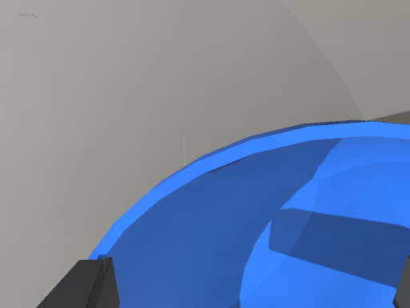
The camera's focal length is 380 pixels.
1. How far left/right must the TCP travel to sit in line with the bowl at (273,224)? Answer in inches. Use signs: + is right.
0.4
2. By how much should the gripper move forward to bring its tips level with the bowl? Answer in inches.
1.3
